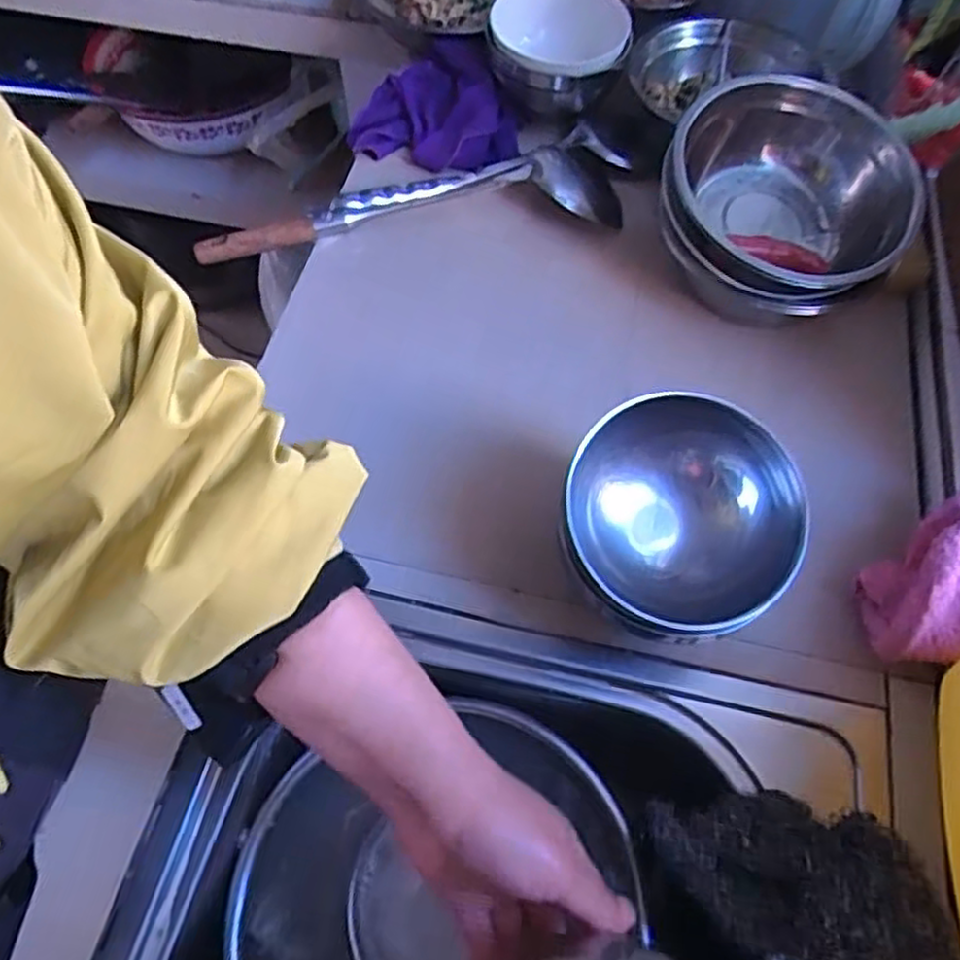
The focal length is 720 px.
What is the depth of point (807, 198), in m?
0.526
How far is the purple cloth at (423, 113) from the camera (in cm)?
70.3
